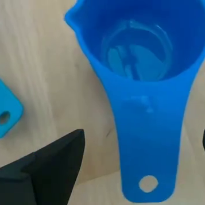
Is the blue measuring cup at (142,52) at a distance of less than 10 cm from the tips of the gripper fingers? Answer yes or no.
Yes.
